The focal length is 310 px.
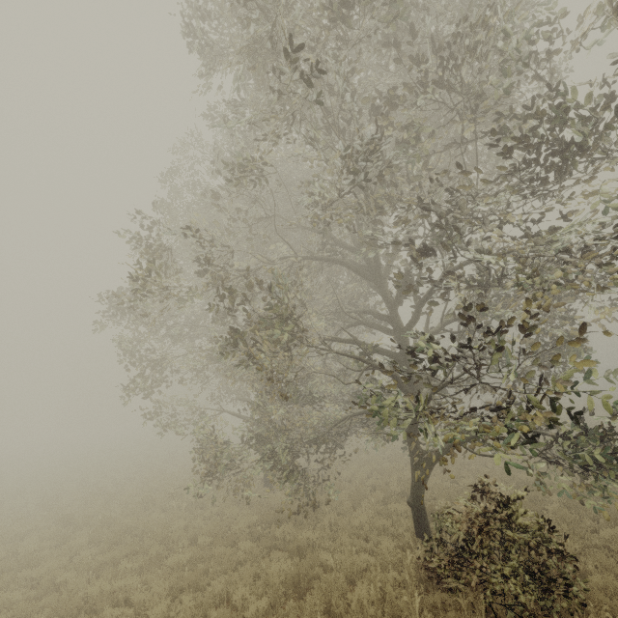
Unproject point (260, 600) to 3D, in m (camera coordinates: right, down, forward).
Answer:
(-1.05, 6.29, 6.68)

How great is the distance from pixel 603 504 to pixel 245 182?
1062 centimetres

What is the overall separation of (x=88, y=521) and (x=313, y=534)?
10.4 m

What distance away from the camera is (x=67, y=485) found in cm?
1986

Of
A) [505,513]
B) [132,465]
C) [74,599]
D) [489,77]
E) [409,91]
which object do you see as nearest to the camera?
[489,77]

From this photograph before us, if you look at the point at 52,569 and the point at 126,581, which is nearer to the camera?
the point at 126,581

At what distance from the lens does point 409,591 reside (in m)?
6.79

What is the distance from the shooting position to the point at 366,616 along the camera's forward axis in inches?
243

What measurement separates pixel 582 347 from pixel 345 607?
10.2m

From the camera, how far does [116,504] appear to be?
609 inches

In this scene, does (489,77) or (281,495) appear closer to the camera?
(489,77)

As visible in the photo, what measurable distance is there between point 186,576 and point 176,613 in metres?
0.81

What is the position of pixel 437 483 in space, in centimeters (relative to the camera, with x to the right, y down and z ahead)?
(538, 728, 1290)

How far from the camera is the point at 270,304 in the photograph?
6918mm

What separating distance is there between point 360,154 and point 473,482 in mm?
14277

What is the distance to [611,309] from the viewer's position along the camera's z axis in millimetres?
4355

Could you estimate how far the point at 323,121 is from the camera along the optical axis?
727 cm

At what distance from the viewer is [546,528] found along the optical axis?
5586mm

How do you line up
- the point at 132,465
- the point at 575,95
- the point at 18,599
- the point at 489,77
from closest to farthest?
the point at 575,95 → the point at 489,77 → the point at 18,599 → the point at 132,465

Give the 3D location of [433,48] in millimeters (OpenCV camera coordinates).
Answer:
(2290, -4803, 5703)

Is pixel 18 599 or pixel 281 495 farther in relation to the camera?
pixel 281 495
